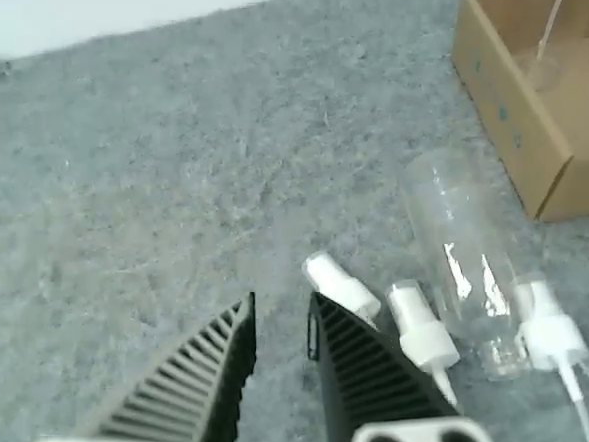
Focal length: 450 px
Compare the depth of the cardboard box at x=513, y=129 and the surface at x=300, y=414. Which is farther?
the cardboard box at x=513, y=129
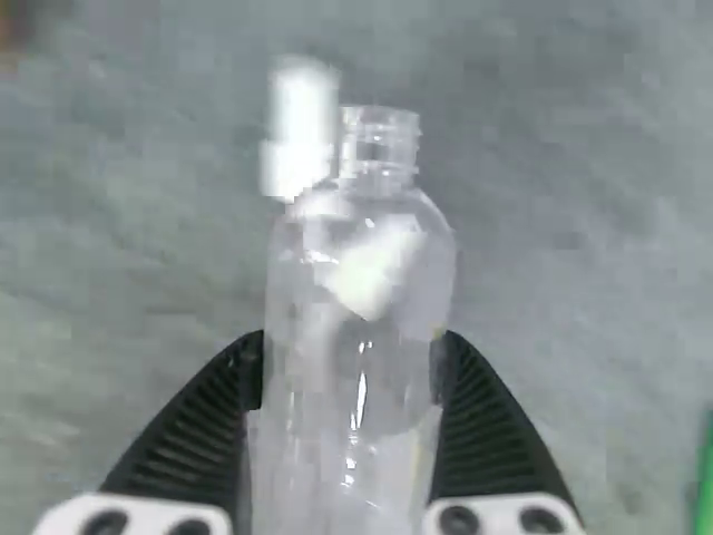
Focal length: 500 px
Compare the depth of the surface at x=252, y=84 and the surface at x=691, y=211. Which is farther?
the surface at x=691, y=211
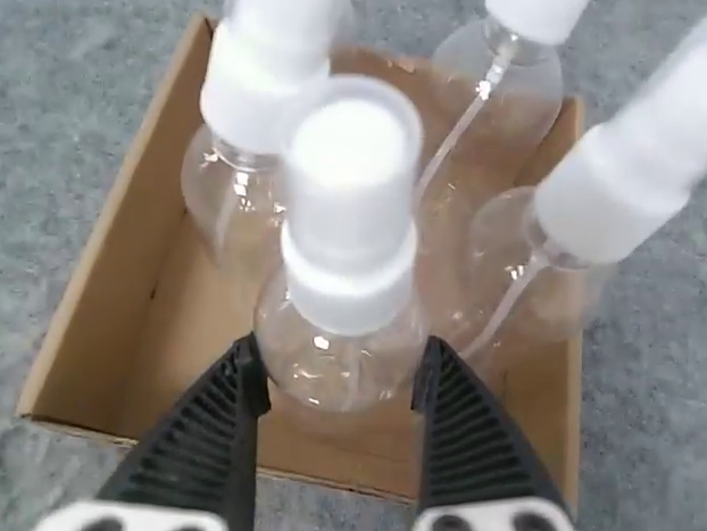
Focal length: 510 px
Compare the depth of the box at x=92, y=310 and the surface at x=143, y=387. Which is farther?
the surface at x=143, y=387
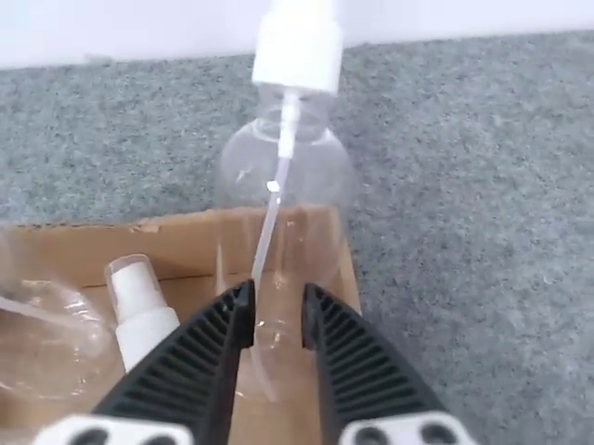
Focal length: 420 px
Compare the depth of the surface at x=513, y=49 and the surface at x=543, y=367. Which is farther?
the surface at x=513, y=49
